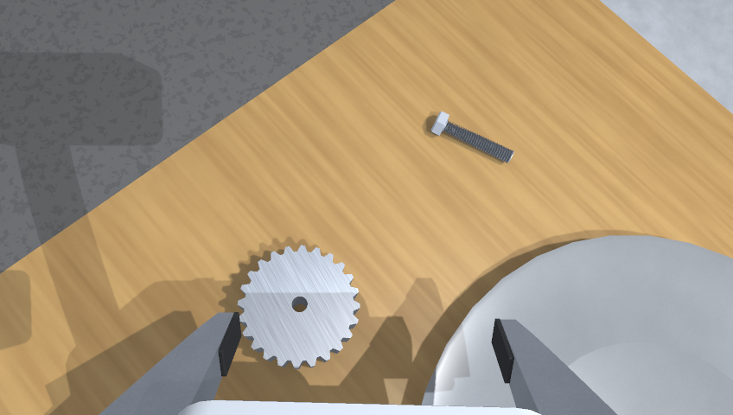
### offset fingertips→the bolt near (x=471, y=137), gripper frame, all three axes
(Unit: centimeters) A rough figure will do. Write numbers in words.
right six centimetres, up four centimetres and forward twelve centimetres

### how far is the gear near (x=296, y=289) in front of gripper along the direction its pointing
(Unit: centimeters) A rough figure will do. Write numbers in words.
four centimetres

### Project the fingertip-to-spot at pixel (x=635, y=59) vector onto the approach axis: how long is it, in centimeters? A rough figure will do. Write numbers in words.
eighteen centimetres

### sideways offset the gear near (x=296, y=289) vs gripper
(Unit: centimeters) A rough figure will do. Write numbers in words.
left three centimetres

